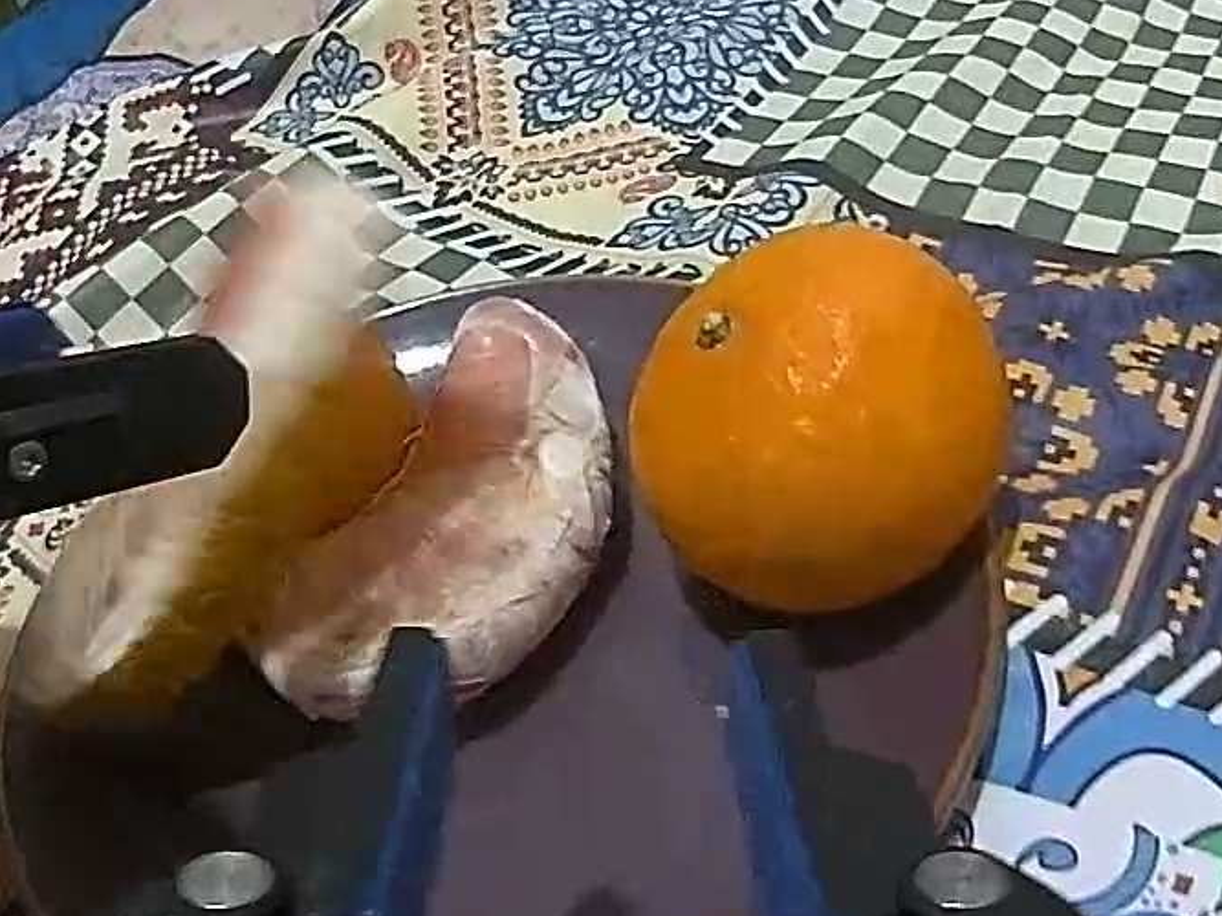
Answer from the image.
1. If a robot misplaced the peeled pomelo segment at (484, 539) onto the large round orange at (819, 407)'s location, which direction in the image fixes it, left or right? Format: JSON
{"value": "left"}
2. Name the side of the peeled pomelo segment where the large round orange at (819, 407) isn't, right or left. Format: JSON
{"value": "left"}
